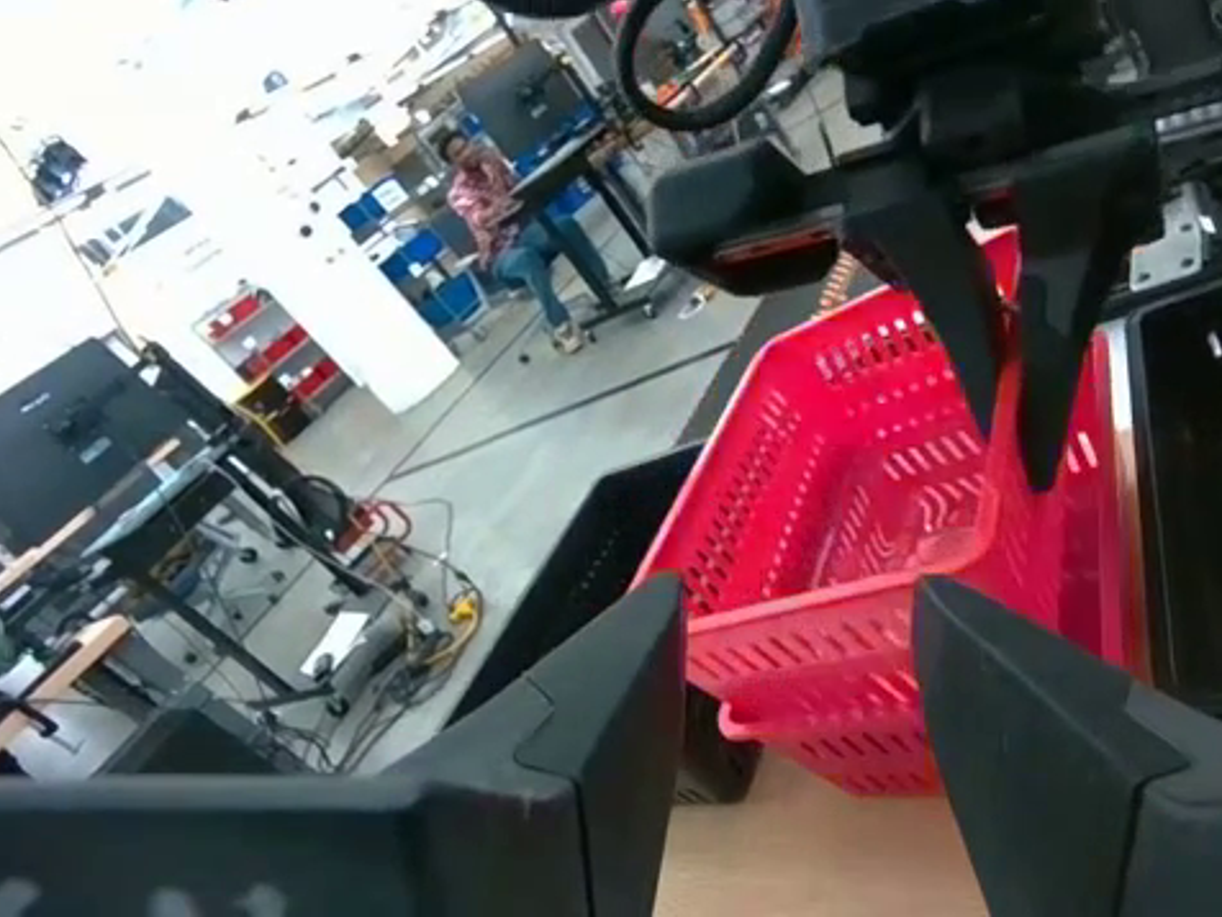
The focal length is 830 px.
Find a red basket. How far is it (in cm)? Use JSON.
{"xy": [848, 497], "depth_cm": 33.0}
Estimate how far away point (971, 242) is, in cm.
20.8
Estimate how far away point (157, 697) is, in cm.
233.1
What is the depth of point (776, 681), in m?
0.213
